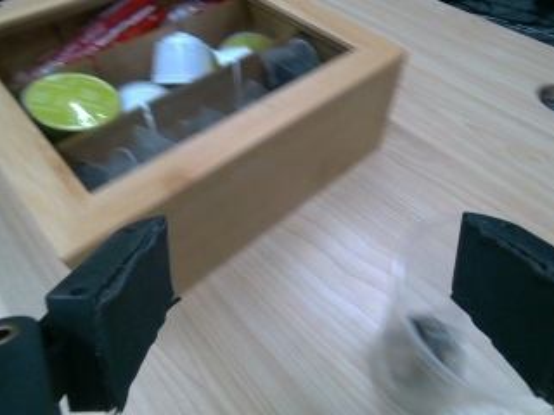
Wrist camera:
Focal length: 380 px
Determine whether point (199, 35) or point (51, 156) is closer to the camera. point (51, 156)
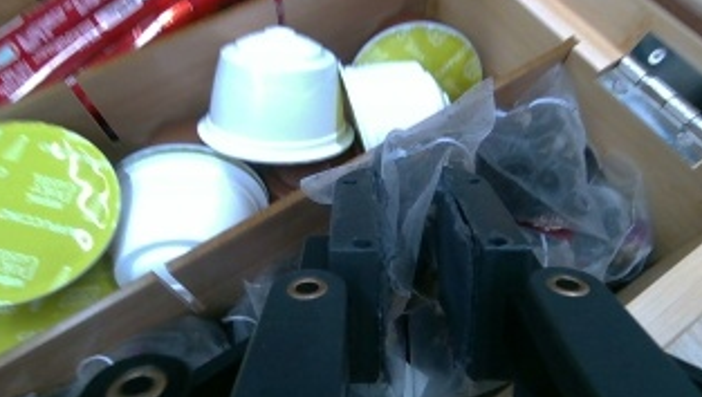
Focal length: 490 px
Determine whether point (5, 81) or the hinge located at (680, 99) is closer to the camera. the hinge located at (680, 99)
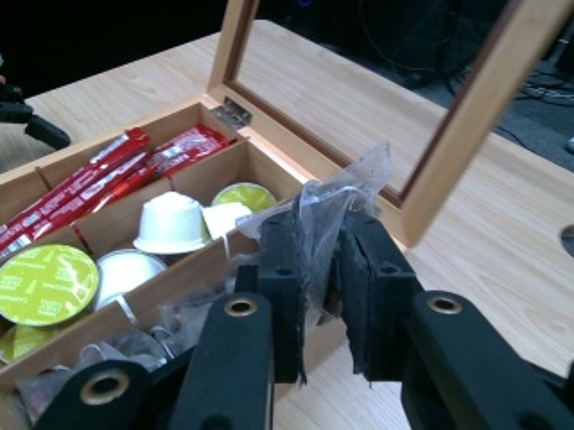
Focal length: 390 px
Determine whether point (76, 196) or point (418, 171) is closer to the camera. point (418, 171)
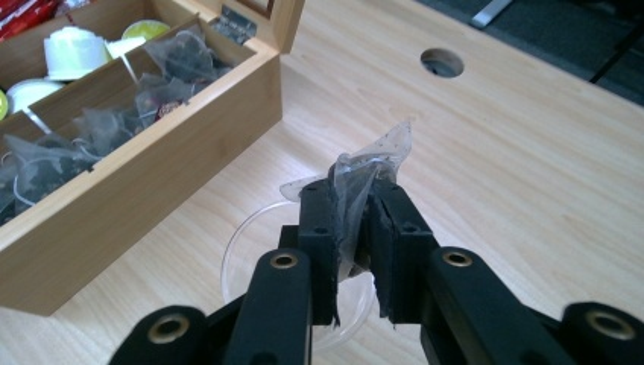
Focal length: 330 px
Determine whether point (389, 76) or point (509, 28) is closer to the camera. point (389, 76)
